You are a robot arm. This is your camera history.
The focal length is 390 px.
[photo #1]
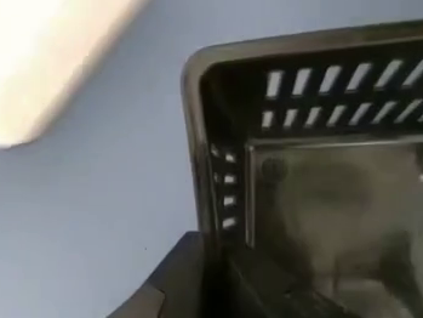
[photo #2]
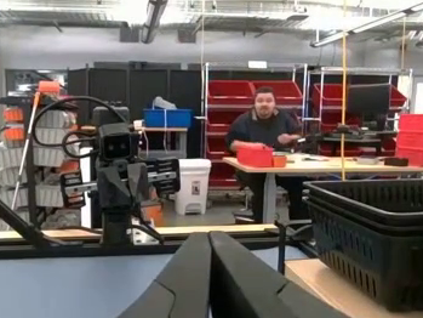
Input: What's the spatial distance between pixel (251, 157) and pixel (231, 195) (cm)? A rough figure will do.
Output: 131
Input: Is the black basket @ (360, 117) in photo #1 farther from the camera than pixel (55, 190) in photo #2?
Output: No
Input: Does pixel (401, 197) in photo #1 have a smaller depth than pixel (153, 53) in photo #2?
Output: Yes
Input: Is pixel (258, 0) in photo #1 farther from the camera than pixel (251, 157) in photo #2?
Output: No
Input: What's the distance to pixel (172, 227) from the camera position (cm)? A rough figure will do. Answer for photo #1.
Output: 17
